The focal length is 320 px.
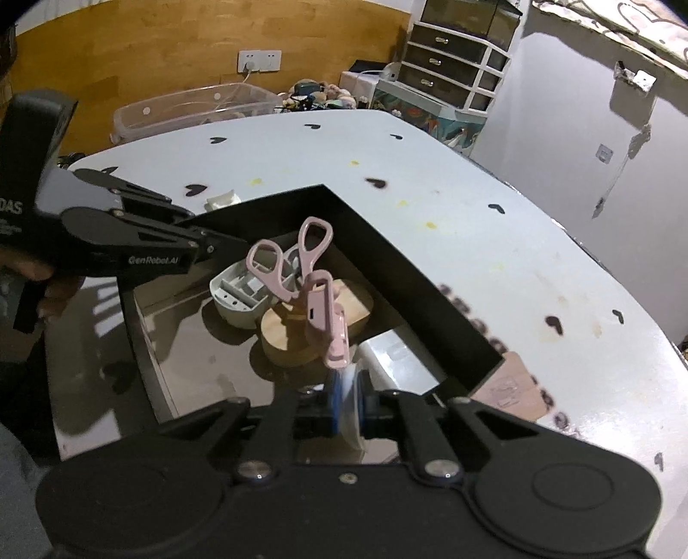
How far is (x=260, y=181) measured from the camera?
1.192 feet

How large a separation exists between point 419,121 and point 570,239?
0.73 metres

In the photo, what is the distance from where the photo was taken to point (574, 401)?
0.24 m

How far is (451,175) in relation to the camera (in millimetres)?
487

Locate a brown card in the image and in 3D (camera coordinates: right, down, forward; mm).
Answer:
[511,386], at (125, 69, 220)

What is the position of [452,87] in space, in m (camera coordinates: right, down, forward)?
(0.344, -0.716, 0.873)

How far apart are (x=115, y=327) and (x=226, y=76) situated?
106.3 centimetres

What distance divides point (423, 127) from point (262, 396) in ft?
3.41

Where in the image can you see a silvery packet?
[399,361]

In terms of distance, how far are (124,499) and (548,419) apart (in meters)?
0.29

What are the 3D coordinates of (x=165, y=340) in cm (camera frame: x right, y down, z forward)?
(-13.5, 3.1, 20.4)

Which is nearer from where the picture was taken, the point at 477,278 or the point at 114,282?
the point at 114,282

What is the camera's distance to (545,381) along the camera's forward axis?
0.25 metres

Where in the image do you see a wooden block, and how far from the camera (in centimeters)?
(292, 339), 20.0 centimeters

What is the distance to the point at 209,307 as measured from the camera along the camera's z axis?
23.1cm

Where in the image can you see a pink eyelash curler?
(318, 310)

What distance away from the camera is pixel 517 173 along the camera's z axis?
102.7cm

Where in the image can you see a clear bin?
(193, 107)

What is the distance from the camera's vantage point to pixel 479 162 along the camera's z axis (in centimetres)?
113.1

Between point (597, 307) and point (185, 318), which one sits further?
point (597, 307)

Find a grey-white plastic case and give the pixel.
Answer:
(234, 297)

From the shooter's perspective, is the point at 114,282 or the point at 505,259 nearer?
the point at 114,282

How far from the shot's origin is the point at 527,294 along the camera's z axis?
1.065 ft
